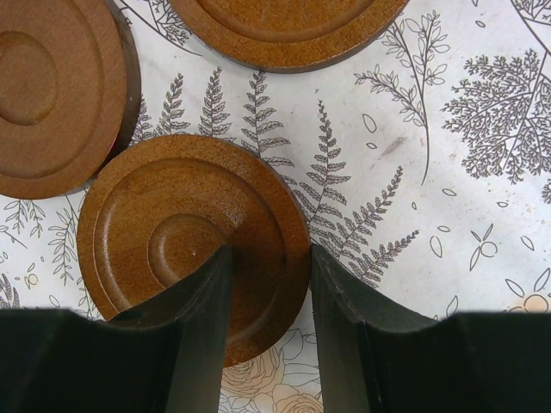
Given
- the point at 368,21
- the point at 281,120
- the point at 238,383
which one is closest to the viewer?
the point at 368,21

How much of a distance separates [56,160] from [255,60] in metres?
0.10

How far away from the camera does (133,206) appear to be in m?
0.15

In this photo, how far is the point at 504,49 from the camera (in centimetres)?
12.7

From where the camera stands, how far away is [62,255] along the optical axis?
0.17 metres

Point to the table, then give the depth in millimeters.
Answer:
(448, 216), 141 millimeters

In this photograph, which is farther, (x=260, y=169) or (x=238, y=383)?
(x=238, y=383)

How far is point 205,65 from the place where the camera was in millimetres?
146

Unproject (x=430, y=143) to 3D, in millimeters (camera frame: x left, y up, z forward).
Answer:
(-63, 27, 137)

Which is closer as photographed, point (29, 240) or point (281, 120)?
point (281, 120)

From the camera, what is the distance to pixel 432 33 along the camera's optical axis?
130 mm

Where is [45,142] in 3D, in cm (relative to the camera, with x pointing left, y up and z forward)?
(10.6, 3.1, 15.4)

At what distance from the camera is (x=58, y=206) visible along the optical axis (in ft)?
0.56

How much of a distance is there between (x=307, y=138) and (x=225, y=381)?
0.421 ft

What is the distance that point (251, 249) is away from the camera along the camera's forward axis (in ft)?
0.49

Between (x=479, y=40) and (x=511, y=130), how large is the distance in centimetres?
3.7

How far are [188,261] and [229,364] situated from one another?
0.05 metres

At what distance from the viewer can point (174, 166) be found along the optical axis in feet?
0.48
